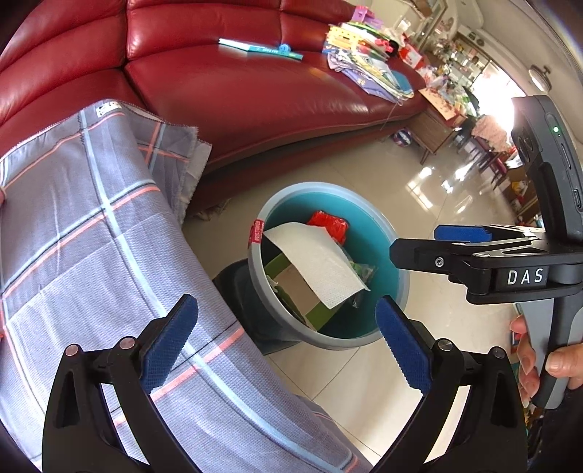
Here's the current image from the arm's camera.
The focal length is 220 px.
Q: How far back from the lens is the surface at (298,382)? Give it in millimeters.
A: 551 millimeters.
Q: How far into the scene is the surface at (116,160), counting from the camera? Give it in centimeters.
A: 17.6 centimeters.
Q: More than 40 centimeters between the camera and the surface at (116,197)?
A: No.
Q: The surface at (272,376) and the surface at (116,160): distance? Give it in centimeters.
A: 25.0 centimeters.
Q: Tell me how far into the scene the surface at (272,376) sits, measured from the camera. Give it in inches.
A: 5.5 inches.
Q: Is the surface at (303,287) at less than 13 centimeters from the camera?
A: No.
